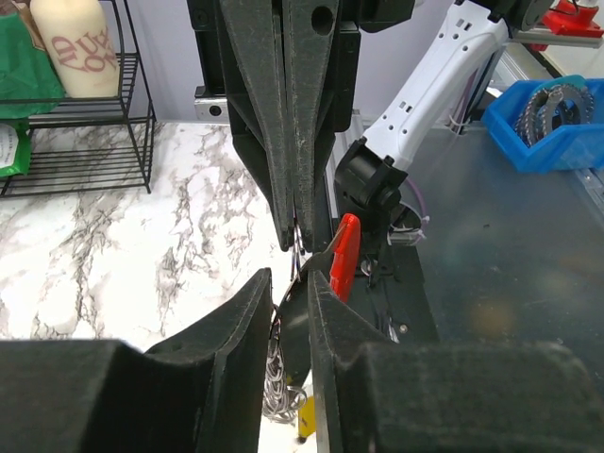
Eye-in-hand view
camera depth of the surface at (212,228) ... 0.567 meters
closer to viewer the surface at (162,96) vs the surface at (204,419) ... the surface at (204,419)
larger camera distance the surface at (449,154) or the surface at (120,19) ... the surface at (449,154)
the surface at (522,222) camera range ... 0.637 meters
